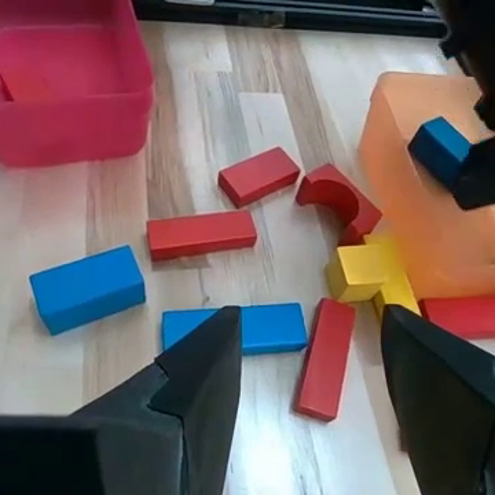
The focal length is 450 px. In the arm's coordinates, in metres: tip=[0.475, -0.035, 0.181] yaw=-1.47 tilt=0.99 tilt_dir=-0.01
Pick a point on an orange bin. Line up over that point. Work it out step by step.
Orange bin: pixel (439, 245)
Going straight down, the gripper lands at: (231, 461)
Offset right in the picture ≈ 0.124 m
Offset up in the picture ≈ 0.124 m
Picture right, in the arm's axes = (cos(yaw), sin(yaw)) = (cos(-1.47), sin(-1.47)) = (0.101, -0.995)
Picture up, in the arm's axes = (-sin(yaw), cos(yaw)) = (0.995, 0.101)
Move = offset right · picture right + offset up · picture up = 0.124 · (0.101, -0.995) + 0.124 · (0.995, 0.101) = (0.136, -0.111) m
New position = tip + move = (0.475, -0.035) + (0.136, -0.111) = (0.611, -0.146) m
Distance to move = √(0.136² + (-0.111)²) = 0.176 m
Already lined up (within 0.02 m)? 0.176 ≥ 0.02, so no
